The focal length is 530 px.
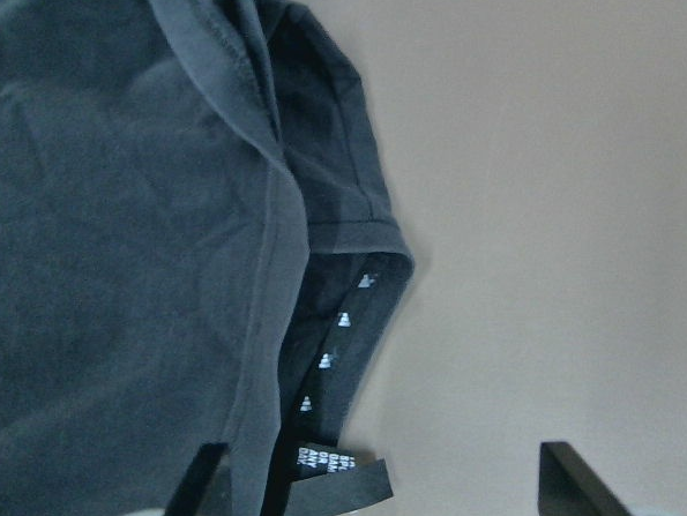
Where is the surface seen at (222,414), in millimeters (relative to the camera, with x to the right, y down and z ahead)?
(-51, 66, 224)

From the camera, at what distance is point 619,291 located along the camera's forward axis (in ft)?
0.864

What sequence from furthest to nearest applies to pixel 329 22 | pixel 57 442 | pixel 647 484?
1. pixel 329 22
2. pixel 647 484
3. pixel 57 442

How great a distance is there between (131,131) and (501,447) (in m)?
0.222

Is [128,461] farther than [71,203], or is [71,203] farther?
[71,203]

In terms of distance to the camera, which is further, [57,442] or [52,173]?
[52,173]

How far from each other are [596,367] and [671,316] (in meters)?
0.049

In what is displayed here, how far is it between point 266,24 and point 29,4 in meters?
0.112

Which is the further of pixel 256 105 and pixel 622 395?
pixel 622 395

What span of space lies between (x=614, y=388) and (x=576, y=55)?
0.612ft

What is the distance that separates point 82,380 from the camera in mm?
222

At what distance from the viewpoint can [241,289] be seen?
0.782 ft

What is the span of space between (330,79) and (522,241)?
0.417 feet

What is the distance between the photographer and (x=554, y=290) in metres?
0.261

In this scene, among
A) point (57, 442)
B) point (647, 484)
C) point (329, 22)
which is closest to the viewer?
point (57, 442)

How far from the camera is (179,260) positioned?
241 mm

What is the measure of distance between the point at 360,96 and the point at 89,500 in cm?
21.8

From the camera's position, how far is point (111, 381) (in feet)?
0.729

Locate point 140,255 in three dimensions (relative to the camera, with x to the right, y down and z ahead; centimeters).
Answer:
(-9.1, -0.1, 23.9)

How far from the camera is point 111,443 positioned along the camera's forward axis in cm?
21.5

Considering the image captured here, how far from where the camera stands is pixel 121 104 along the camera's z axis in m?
0.255

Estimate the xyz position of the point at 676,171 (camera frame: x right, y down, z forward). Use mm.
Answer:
(179, -47, 288)

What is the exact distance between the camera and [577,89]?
300 mm
